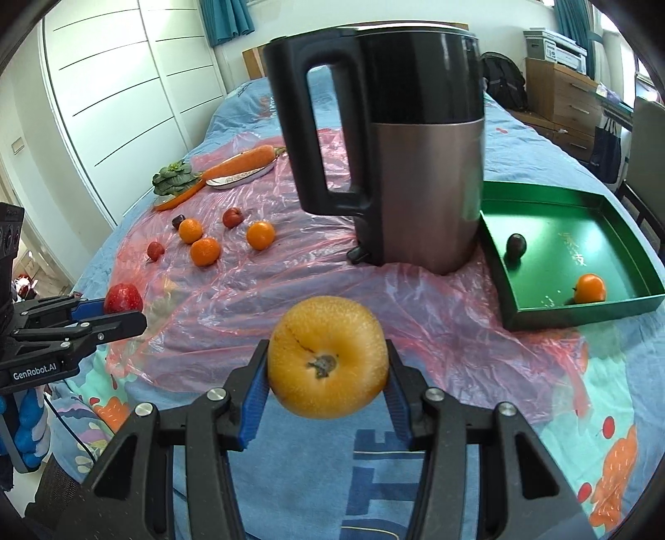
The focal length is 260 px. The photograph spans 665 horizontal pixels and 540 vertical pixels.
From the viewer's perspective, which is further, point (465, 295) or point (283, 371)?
point (465, 295)

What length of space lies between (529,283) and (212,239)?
1.341ft

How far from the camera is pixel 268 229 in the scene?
0.33 meters

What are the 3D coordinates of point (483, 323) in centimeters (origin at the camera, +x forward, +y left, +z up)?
(17.9, -13.1, -3.7)

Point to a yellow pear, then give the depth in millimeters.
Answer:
(327, 358), 89 millimeters

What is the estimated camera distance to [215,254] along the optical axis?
1.112 feet

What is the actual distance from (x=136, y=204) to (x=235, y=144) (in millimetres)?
402

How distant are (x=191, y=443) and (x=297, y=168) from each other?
0.18 meters

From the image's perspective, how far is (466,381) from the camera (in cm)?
16.1

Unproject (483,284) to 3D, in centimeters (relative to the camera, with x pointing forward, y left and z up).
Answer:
(21.7, -15.7, -0.6)

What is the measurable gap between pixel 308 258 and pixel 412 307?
134 mm

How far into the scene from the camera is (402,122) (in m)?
0.15

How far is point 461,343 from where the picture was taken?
185mm

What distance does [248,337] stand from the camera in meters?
0.24

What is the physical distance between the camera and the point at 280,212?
1.217ft

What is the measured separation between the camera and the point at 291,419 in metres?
0.18

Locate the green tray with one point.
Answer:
[582, 310]

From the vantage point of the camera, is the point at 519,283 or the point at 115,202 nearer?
the point at 519,283

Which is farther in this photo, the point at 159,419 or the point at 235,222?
the point at 235,222

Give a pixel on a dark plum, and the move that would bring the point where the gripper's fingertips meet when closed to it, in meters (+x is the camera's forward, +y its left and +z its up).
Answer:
(515, 246), offset (0.090, -0.206, 0.072)
